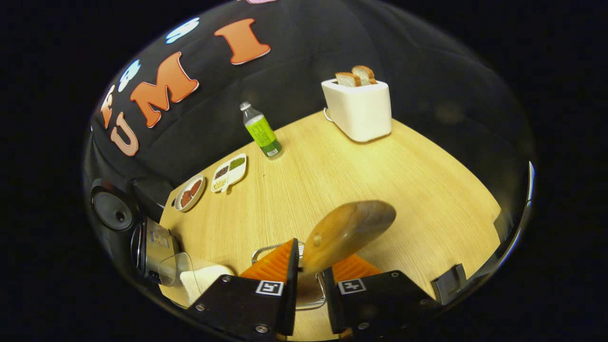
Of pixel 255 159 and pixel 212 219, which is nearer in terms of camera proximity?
pixel 212 219

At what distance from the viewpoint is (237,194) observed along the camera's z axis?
41.4 cm

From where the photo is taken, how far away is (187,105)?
1.489 feet

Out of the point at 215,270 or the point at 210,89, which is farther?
the point at 210,89

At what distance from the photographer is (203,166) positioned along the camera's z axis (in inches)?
27.71

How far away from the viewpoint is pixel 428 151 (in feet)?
0.885

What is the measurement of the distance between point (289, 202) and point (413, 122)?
726 mm

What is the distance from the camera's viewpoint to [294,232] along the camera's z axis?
266 mm

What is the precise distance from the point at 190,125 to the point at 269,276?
76.6cm

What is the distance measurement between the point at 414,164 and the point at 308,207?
0.827ft

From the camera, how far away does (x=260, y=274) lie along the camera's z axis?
80 mm

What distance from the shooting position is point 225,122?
0.592 metres

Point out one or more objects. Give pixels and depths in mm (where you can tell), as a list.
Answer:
- metal chopstick holder (257,252): 256 mm
- green bottle (260,130): 398 mm
- white toaster (358,104): 284 mm
- rice cooker (152,242)
- wooden spoon (346,228)
- small plate (188,192): 529 mm

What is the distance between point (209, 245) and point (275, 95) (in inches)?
26.59

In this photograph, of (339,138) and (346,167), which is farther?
(339,138)

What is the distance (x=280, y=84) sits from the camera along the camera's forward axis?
1.770 ft

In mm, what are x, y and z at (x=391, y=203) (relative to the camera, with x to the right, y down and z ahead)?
(154, 60, 233)

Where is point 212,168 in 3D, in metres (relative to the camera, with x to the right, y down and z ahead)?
(-0.449, -0.030, 0.633)
